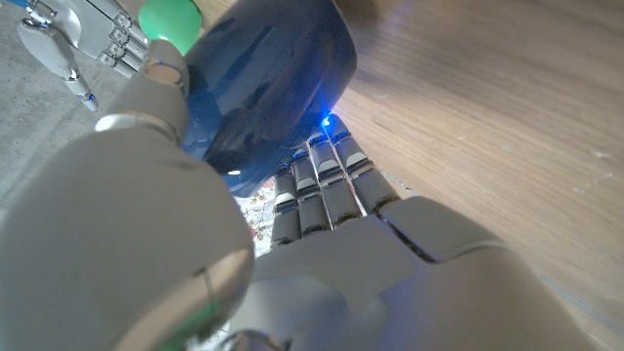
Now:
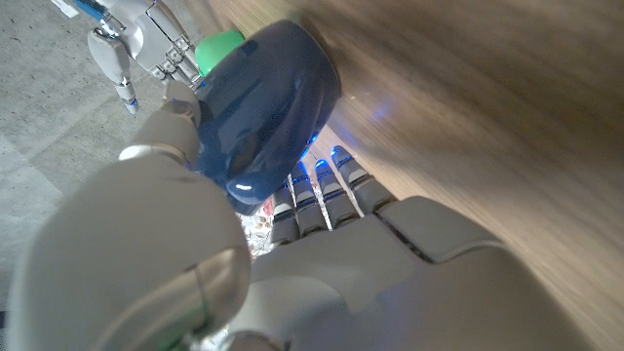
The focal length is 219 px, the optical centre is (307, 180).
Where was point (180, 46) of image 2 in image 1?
[122, 23]
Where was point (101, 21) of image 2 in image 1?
[28, 9]
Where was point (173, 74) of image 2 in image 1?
[123, 58]
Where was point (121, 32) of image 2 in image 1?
[53, 18]
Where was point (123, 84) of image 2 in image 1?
[73, 78]
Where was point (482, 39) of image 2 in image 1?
out of view
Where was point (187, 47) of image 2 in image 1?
[130, 23]
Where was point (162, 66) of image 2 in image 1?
[109, 51]
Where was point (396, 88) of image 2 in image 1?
out of view
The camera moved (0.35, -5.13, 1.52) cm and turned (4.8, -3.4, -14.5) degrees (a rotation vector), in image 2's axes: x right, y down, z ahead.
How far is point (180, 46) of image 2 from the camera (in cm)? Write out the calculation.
Match in image 1: (122, 23)
Lens distortion: small, but non-square pixels can throw off triangulation
Depth by eye ≈ 35.5 cm
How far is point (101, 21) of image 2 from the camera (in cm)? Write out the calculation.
Match in image 1: (28, 9)
Lens distortion: small, but non-square pixels can throw off triangulation
Depth by eye ≈ 29.2 cm
